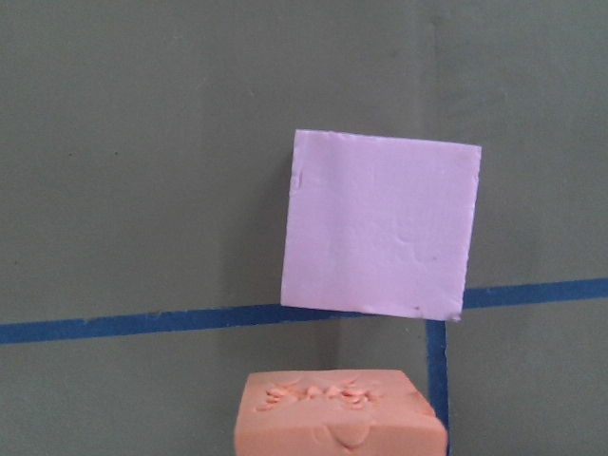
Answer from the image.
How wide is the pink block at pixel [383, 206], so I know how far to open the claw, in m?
The pink block at pixel [383, 206]: about 0.061 m.
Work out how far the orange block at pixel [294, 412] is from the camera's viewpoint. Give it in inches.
5.0 in, roughly.
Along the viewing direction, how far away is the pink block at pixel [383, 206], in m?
Close to 0.146 m.
